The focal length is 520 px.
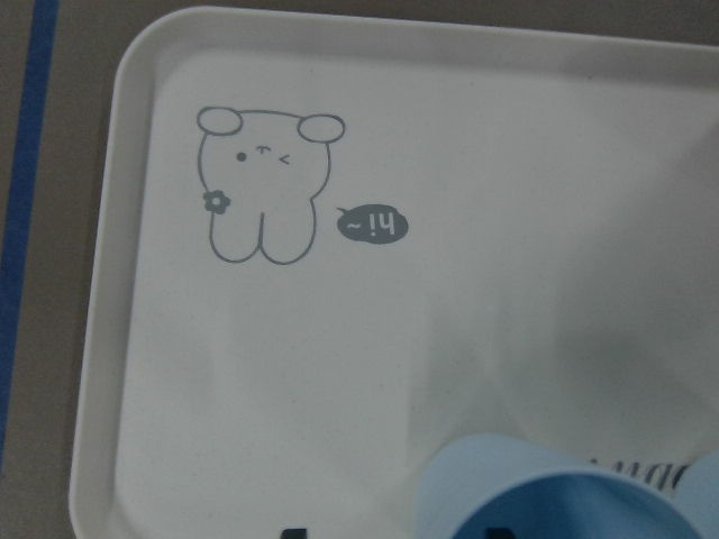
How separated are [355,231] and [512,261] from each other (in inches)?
2.55

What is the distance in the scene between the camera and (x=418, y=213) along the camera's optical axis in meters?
0.212

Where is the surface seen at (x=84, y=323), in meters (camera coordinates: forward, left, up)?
(0.207, 0.109, -0.020)

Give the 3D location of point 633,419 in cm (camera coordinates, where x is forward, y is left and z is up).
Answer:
(20.9, -10.9, -5.9)

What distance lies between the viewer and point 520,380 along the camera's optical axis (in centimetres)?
20.9

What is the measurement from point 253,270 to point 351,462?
0.085m

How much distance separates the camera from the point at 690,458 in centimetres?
20.8

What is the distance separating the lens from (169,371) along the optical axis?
0.673 ft

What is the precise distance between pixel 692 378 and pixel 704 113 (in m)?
0.110

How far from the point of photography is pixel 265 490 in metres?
0.203

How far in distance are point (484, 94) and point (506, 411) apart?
0.424 feet

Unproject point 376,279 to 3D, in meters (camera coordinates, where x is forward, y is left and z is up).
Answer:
(0.210, -0.007, -0.003)

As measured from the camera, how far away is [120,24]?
0.217 meters

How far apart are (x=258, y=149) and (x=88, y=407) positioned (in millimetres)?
119

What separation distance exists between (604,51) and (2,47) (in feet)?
0.813

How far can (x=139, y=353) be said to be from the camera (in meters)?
0.205

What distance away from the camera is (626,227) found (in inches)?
8.42

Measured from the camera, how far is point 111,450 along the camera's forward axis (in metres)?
0.202
